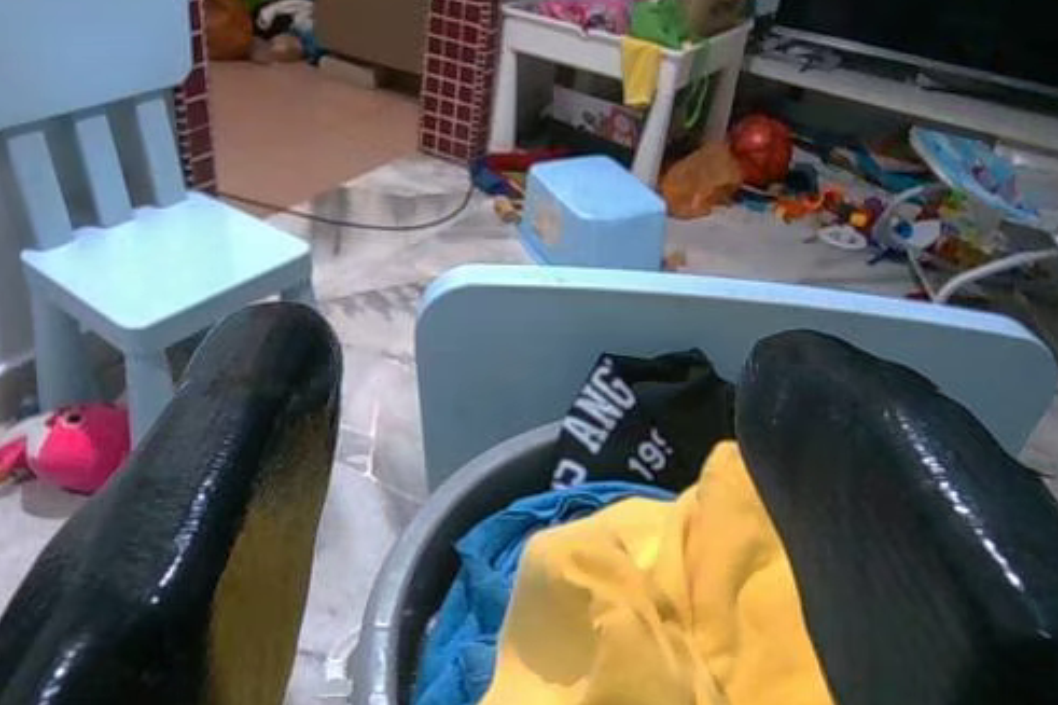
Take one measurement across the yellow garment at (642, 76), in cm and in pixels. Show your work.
Actual size ≈ 13.4 cm
Endpoints: (642, 42), (642, 106)
Size in the image = 106 − 42 = 64 px
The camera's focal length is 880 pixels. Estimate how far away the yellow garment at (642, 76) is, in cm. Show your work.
Distance = focal length × actual size / size in the image = 880 × 13.4 / 64 = 184.2 cm
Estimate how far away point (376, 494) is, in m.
1.21
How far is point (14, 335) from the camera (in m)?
1.23
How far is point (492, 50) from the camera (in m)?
2.04
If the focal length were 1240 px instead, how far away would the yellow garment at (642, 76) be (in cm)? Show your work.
Distance = focal length × actual size / size in the image = 1240 × 13.4 / 64 = 259.6 cm
